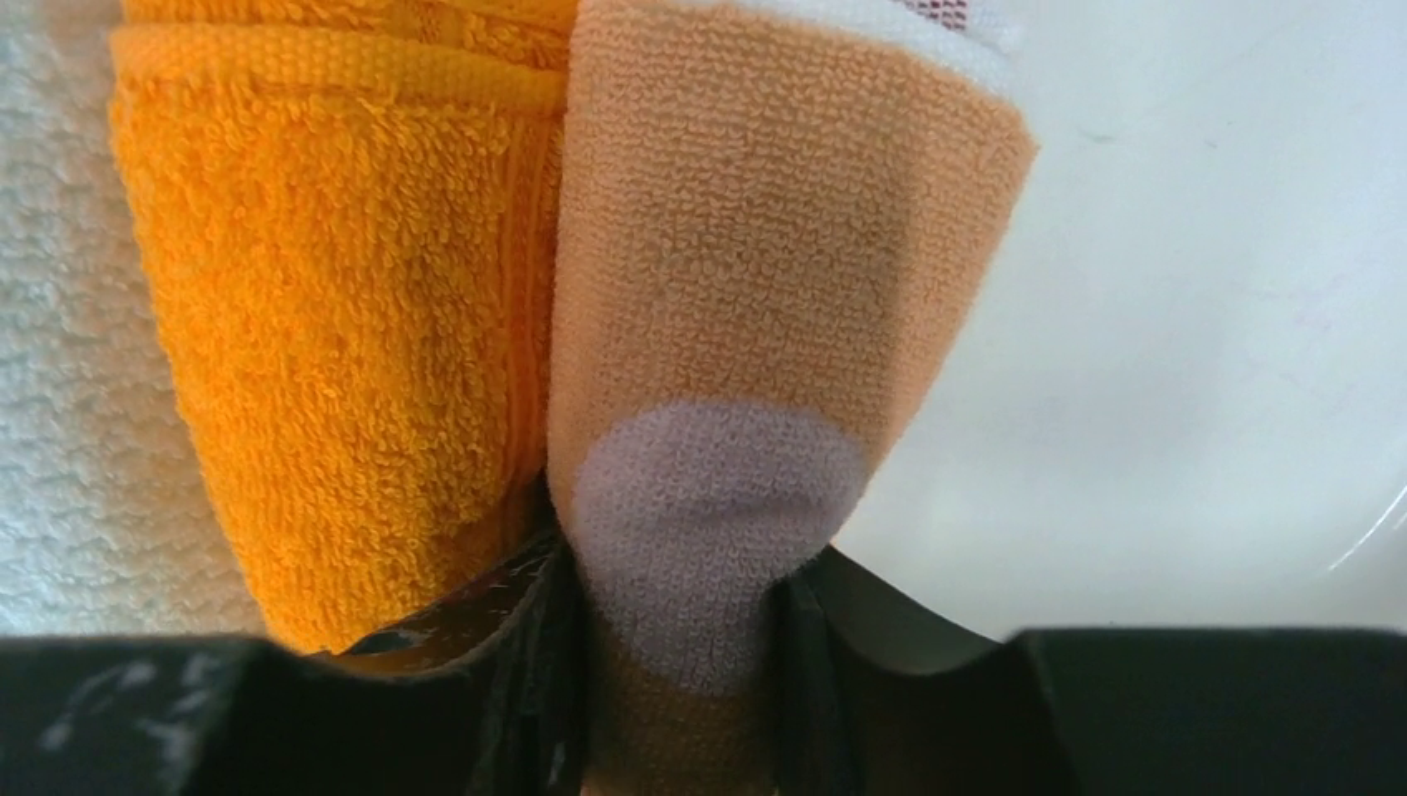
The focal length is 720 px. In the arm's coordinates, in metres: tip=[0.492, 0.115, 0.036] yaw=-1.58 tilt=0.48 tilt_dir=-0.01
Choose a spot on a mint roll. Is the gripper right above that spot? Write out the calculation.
Mint roll: at (58, 332)
Spot straight below the gripper: (685, 501)
Offset right in the image ≈ -0.077 m
Offset up in the image ≈ 0.049 m
Image right, in the arm's axes = (cos(yaw), sin(yaw)) = (cos(-1.58), sin(-1.58)) = (-0.009, -1.000)
Image up, in the arm's axes = (-sin(yaw), cos(yaw)) = (1.000, -0.009)
Move = offset right × image right + offset up × image up = -0.077 × (-0.009, -1.000) + 0.049 × (1.000, -0.009) = (0.050, 0.077) m
Target = tip + move = (0.492, 0.115) + (0.050, 0.077) = (0.542, 0.192) m
Distance to move = √(0.050² + 0.077²) = 0.092 m
Lined up (within 0.02 m)? 0.092 ≥ 0.02, so no
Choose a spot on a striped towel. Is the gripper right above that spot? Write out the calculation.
Striped towel: at (764, 251)
Spot straight below the gripper: (685, 501)
Offset right in the image ≈ 0.010 m
Offset up in the image ≈ 0.060 m
Image right, in the arm's axes = (cos(yaw), sin(yaw)) = (cos(-1.58), sin(-1.58)) = (-0.009, -1.000)
Image up, in the arm's axes = (-sin(yaw), cos(yaw)) = (1.000, -0.009)
Move = offset right × image right + offset up × image up = 0.010 × (-0.009, -1.000) + 0.060 × (1.000, -0.009) = (0.060, -0.011) m
Target = tip + move = (0.492, 0.115) + (0.060, -0.011) = (0.552, 0.104) m
Distance to move = √(0.060² + (-0.011)²) = 0.061 m
Lined up (within 0.02 m)? 0.061 ≥ 0.02, so no
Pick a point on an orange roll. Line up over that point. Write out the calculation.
Orange roll: at (332, 299)
Spot straight below the gripper: (685, 501)
Offset right in the image ≈ -0.040 m
Offset up in the image ≈ 0.055 m
Image right, in the arm's axes = (cos(yaw), sin(yaw)) = (cos(-1.58), sin(-1.58)) = (-0.009, -1.000)
Image up, in the arm's axes = (-sin(yaw), cos(yaw)) = (1.000, -0.009)
Move = offset right × image right + offset up × image up = -0.040 × (-0.009, -1.000) + 0.055 × (1.000, -0.009) = (0.055, 0.040) m
Target = tip + move = (0.492, 0.115) + (0.055, 0.040) = (0.547, 0.155) m
Distance to move = √(0.055² + 0.040²) = 0.068 m
Lined up to begin with (within 0.02 m)? 0.068 ≥ 0.02, so no
